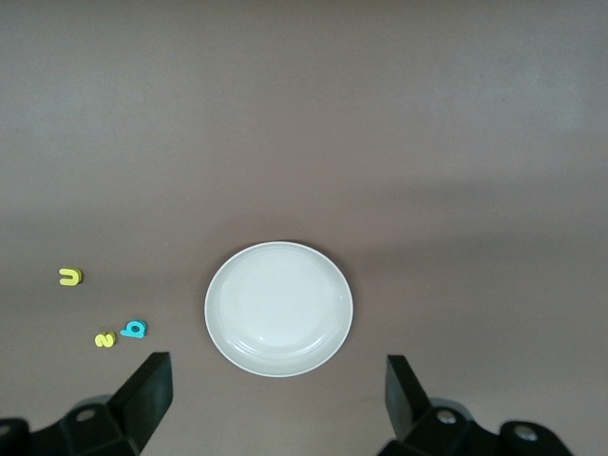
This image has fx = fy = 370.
Given the gripper's current pointing direction, how far ahead of the fingertips is the beige plate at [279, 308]?
=> That'd be 34.3 cm.
Does the beige plate lie left or right of the jaws?
=> For the beige plate, it's left.
